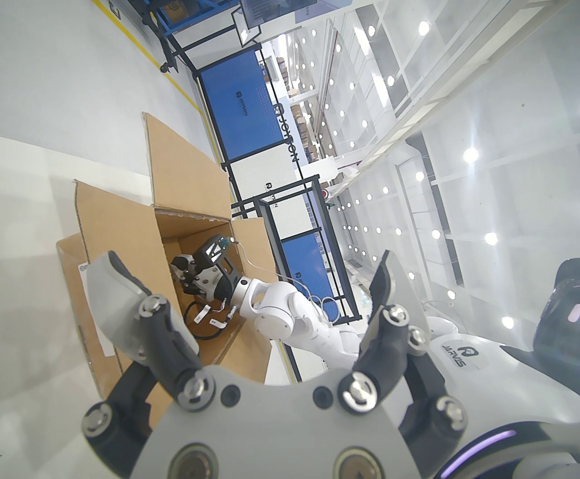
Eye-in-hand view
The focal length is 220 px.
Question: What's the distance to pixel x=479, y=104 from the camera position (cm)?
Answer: ~349.1cm

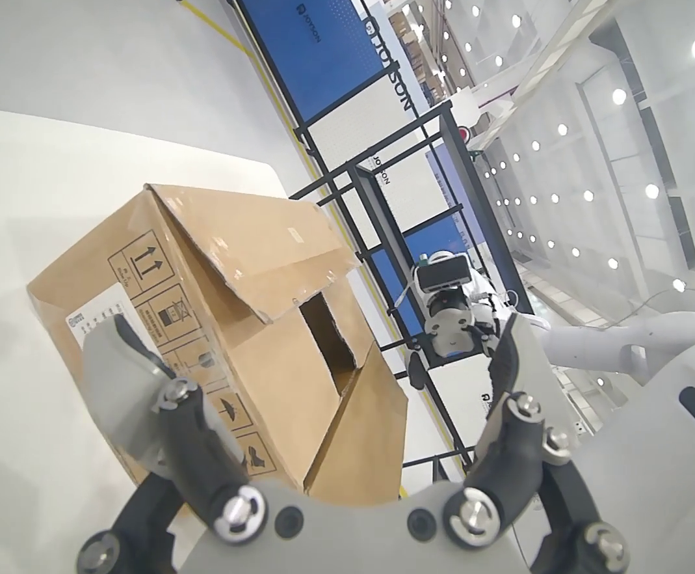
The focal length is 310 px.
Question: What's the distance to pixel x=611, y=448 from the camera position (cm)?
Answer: ~36.2cm

